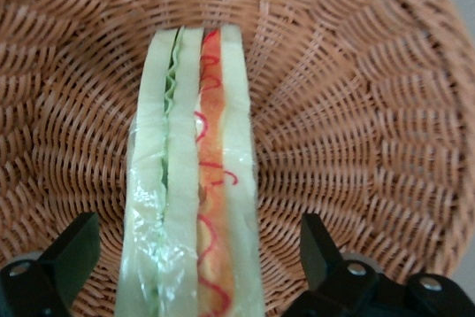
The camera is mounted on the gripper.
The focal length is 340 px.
**Which half of the picture (left or right) would you mask so that the part of the basket at (358, 113) stays visible?**
left

**Which half of the photo should I crop off to remove the part of the basket at (358, 113), right or left?**
right

